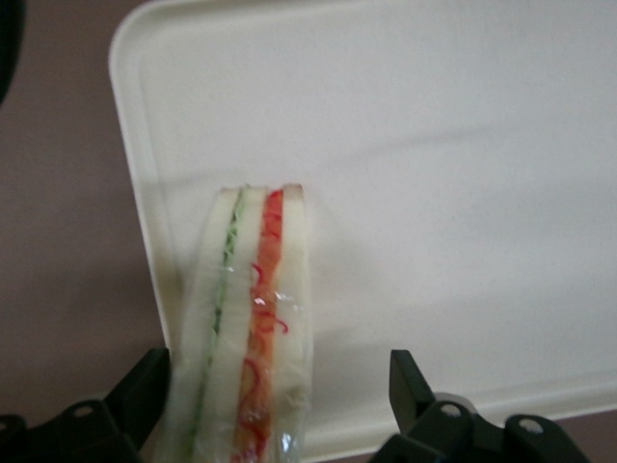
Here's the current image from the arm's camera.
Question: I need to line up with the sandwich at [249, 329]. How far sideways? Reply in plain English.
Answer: I need to move sideways to line up with the sandwich at [249, 329], and the move is 1.2cm to the left.

